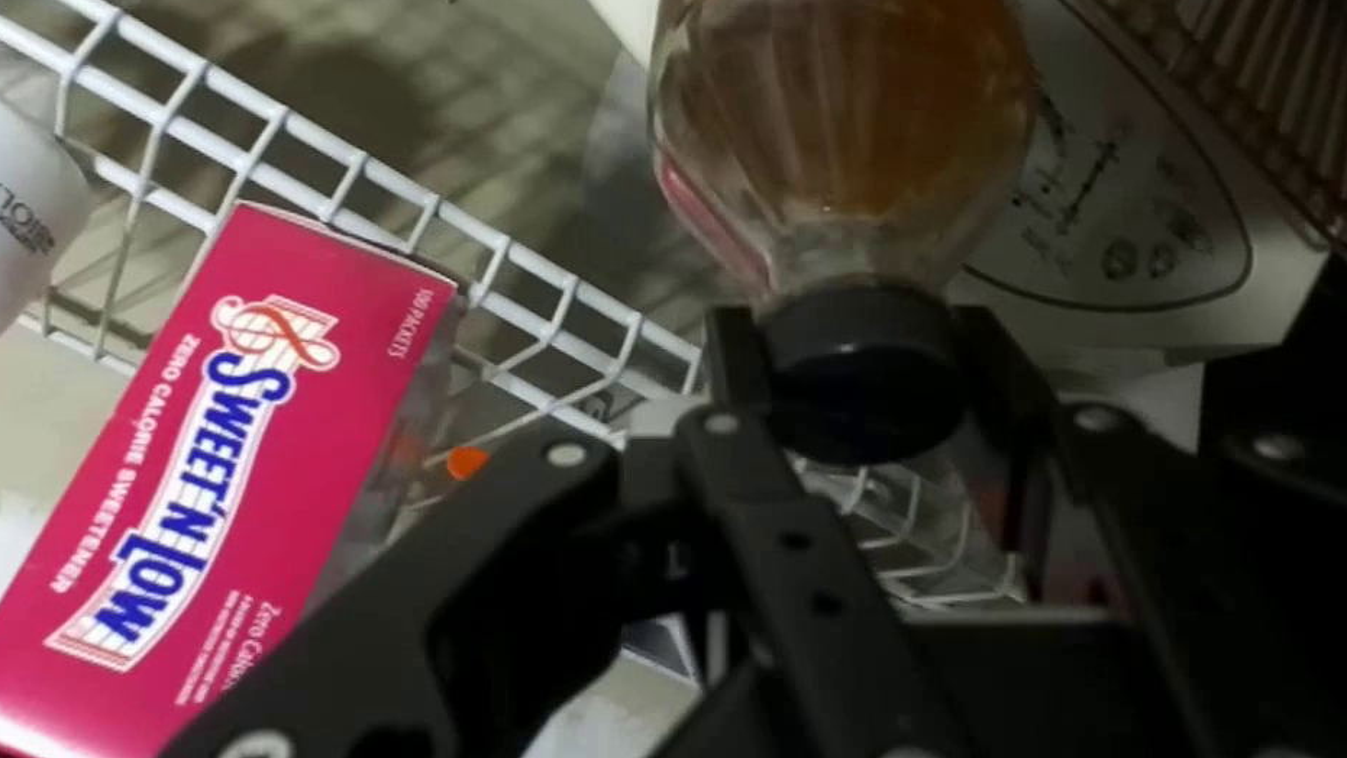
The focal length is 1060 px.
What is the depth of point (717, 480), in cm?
11.3
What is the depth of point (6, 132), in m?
0.297
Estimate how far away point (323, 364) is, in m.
0.277
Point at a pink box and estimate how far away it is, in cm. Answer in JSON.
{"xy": [228, 503], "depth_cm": 25.3}
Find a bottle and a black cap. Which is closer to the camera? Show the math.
Bottle: at (839, 61), depth ~ 18.6 cm
Black cap: at (859, 336), depth ~ 15.1 cm
Comparison: 15.1 < 18.6
Closer: black cap
